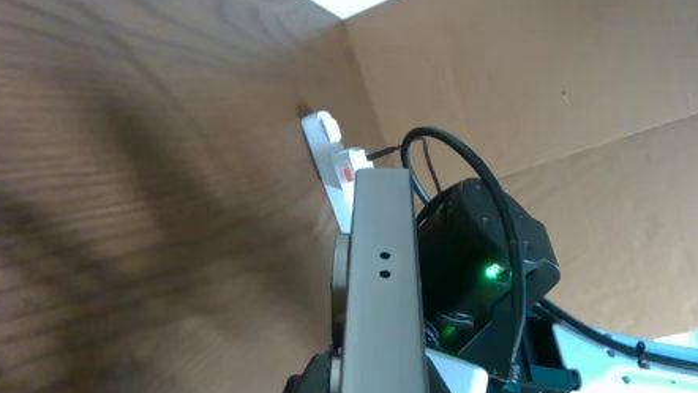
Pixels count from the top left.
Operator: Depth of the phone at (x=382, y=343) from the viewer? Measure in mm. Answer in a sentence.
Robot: The distance between the lens and the phone at (x=382, y=343) is 82 mm.
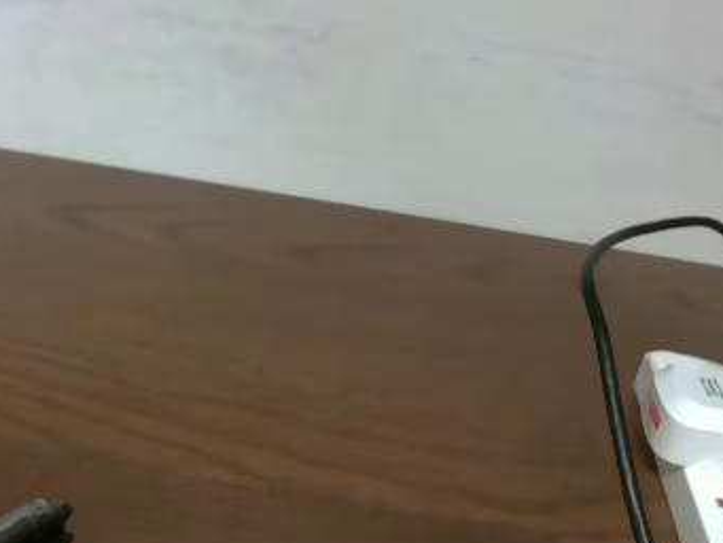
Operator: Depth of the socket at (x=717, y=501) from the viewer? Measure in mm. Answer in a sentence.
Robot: The distance between the lens and the socket at (x=717, y=501) is 302 mm.
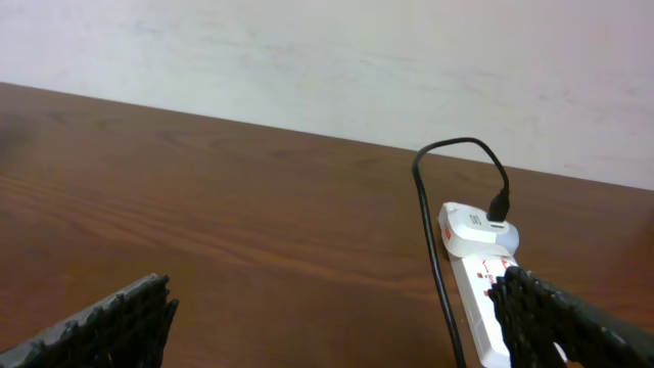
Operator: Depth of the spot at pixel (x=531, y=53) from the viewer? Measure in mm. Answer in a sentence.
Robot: The distance between the lens and the spot at pixel (x=531, y=53) is 521 mm.
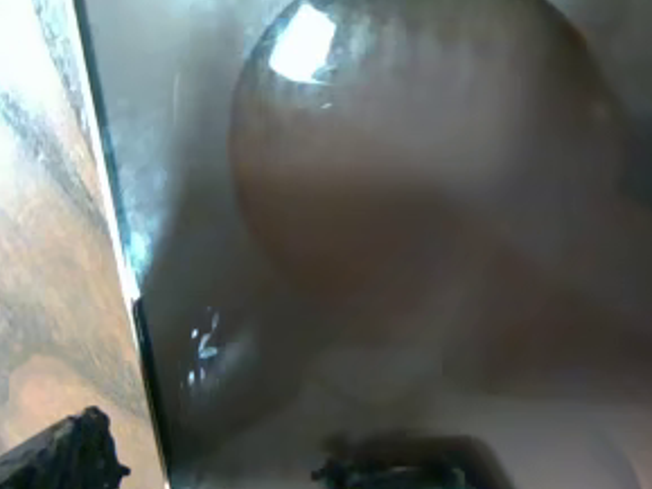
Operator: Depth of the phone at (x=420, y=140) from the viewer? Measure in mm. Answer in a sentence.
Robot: The distance between the lens and the phone at (x=420, y=140) is 181 mm.
